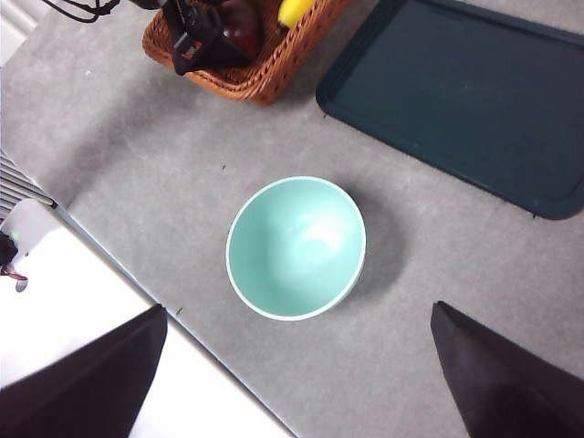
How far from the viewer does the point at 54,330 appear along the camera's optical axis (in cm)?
44.8

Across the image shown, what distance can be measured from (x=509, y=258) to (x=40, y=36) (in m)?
0.752

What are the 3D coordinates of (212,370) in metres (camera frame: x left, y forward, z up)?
(0.079, 0.375, -0.138)

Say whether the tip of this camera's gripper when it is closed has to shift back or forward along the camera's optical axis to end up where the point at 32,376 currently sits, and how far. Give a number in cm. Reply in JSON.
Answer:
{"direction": "back", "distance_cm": 4.1}

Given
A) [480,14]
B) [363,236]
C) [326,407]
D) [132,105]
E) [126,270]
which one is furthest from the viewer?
[132,105]

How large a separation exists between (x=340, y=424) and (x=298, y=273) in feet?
0.415

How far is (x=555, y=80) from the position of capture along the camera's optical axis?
35.4 centimetres

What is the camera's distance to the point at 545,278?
12.20 inches

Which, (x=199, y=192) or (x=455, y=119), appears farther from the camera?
(x=199, y=192)

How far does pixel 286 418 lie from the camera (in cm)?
33.9

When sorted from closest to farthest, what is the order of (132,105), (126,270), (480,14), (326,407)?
(326,407)
(480,14)
(126,270)
(132,105)

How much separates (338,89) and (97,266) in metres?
0.328

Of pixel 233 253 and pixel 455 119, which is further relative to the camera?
pixel 455 119

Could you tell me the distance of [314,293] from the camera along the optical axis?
1.149 feet

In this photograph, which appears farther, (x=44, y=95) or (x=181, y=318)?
(x=44, y=95)

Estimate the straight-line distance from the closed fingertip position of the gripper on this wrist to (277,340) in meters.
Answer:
0.256

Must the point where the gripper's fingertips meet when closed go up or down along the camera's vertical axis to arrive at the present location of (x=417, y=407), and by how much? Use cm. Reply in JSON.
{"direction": "down", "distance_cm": 11.2}

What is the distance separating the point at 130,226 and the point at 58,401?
1.366 feet

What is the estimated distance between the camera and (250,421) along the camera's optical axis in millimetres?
347

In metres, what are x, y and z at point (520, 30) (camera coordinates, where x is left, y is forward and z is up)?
(-0.204, 0.380, 0.173)

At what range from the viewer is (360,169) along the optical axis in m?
0.394

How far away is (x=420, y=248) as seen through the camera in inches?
13.76

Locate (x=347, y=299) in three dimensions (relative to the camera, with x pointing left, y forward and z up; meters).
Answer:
(-0.042, 0.357, -0.071)

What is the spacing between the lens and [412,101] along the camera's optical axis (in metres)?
0.394

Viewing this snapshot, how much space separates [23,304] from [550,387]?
0.546 m

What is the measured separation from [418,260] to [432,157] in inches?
3.67

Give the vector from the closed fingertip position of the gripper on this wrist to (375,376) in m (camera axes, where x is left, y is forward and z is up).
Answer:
(-0.059, 0.204, -0.096)
